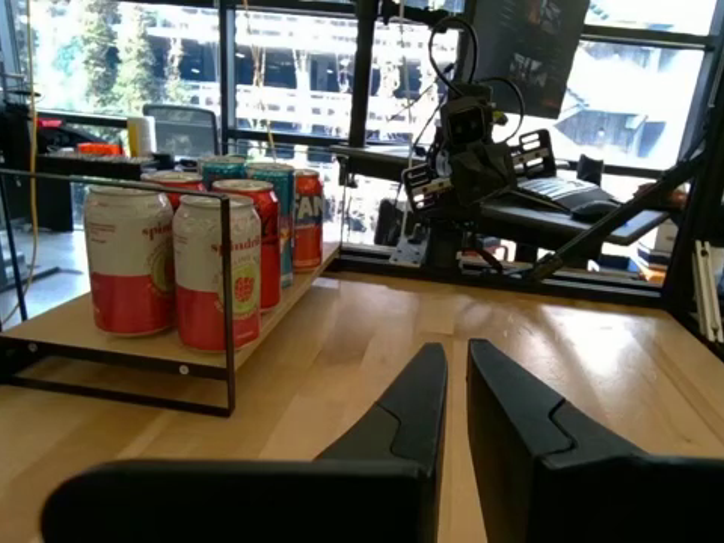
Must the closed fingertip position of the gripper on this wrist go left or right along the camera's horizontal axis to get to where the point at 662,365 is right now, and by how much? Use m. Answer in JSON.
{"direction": "right", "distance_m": 0.326}

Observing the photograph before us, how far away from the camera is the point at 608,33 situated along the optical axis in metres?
3.132

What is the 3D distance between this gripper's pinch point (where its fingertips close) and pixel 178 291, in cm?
32.6

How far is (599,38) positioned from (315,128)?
2003 mm

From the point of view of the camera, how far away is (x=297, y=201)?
1.892 ft

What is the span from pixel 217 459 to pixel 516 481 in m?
0.333

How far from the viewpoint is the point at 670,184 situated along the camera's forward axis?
0.666m

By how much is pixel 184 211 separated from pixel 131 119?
2.172 metres

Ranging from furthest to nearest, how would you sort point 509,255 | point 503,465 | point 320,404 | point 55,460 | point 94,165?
point 94,165 > point 509,255 > point 320,404 > point 55,460 > point 503,465

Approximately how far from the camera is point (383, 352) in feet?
1.719

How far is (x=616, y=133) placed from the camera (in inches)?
129.31

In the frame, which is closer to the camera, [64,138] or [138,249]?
[138,249]

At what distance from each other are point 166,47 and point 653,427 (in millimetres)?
3549

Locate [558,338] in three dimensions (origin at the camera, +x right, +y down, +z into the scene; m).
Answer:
(0.243, 0.083, 0.584)

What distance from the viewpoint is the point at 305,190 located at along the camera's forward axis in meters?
0.580

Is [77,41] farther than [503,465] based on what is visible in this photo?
Yes

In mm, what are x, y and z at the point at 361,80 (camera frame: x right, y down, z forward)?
(0, -498, 1282)

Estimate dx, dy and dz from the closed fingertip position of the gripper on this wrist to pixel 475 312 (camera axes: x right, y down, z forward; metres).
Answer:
(0.135, 0.036, 0.539)

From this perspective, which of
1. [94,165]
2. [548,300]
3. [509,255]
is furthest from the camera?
[94,165]

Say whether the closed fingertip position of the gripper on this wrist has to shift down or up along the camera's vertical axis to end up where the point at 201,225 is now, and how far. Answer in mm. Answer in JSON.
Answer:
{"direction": "up", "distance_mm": 53}

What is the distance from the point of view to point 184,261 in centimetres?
37.7

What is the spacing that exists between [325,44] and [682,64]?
7.804ft

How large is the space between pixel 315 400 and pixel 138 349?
0.495 ft

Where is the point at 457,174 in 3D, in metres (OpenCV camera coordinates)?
(0.113, -0.113, 0.565)

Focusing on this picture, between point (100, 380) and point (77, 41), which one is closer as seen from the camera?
point (100, 380)

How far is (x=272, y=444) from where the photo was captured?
0.373 metres

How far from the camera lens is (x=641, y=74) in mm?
3158
